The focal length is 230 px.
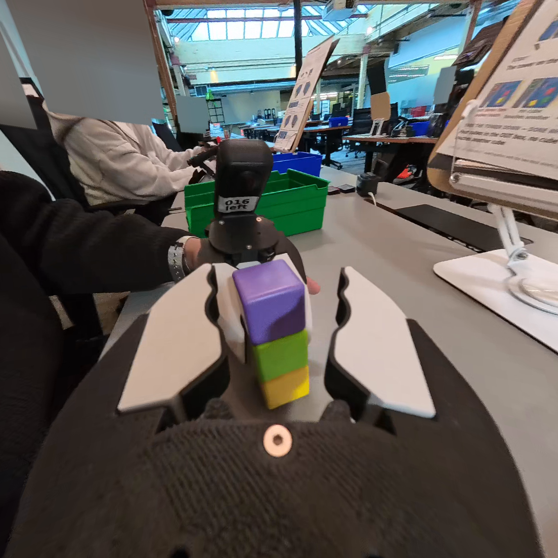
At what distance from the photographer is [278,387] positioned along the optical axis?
0.614ft

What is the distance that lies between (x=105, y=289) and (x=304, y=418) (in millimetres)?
330

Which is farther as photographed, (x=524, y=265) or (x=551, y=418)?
(x=524, y=265)

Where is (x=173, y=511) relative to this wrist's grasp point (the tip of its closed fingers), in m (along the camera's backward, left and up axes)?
(0.105, 0.018, -0.048)

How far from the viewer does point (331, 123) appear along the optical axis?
3.984 m

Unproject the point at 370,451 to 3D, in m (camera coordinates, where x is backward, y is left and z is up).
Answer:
(-0.049, -0.019, -0.036)

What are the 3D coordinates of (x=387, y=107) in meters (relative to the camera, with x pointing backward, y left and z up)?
(-2.285, -1.057, 1.678)

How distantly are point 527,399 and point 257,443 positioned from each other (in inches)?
10.64

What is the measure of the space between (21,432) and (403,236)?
0.589 meters

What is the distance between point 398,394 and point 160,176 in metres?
1.110

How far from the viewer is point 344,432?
52 millimetres

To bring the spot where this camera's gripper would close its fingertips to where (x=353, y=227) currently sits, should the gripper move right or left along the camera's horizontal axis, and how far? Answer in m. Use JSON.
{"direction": "right", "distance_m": 0.169}

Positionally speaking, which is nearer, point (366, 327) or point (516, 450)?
point (366, 327)

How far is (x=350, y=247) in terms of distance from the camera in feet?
1.485

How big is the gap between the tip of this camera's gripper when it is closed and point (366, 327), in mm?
72

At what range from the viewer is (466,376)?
22.1cm

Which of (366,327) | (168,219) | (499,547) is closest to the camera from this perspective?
(499,547)

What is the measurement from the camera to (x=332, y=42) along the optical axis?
37.09 inches

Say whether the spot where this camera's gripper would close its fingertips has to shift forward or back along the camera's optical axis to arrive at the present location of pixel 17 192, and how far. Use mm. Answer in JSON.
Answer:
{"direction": "forward", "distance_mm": 148}

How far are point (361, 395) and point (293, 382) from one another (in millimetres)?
138

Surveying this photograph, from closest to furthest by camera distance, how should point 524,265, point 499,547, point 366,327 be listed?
point 499,547 < point 366,327 < point 524,265

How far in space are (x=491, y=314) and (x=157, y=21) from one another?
7370 mm

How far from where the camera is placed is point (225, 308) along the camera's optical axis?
0.641 ft

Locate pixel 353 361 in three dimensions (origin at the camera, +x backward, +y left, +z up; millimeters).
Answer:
(-73, -23, -26)

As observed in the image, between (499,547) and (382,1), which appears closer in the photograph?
(499,547)

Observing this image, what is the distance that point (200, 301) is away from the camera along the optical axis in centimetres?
9.7

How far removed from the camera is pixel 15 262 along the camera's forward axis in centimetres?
27.3
